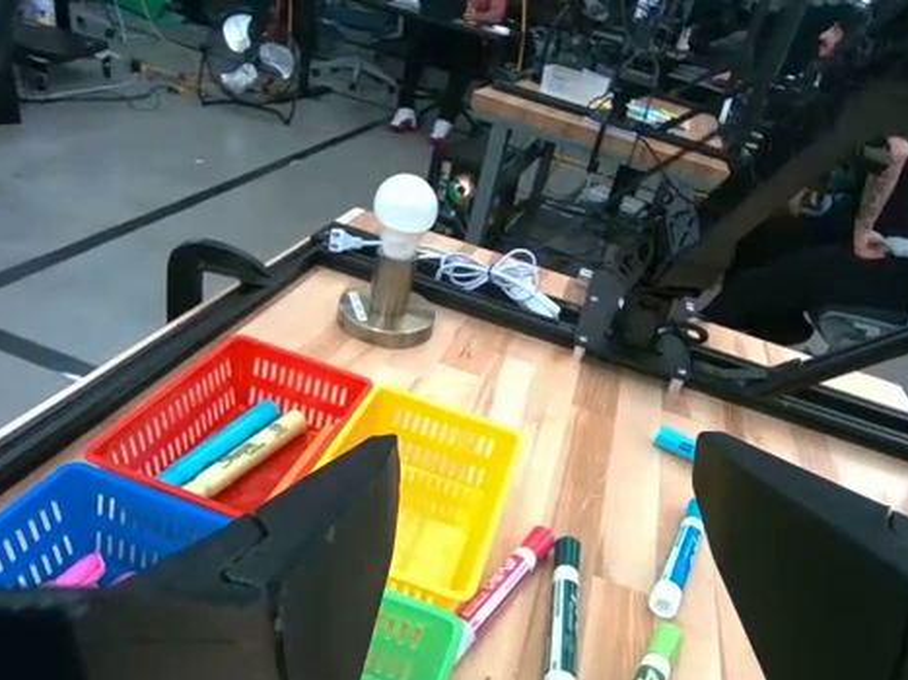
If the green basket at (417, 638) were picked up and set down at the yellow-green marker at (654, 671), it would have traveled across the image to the right.
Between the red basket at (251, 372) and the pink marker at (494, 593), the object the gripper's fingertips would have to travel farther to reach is the red basket.
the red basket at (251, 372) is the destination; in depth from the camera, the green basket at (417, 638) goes farther
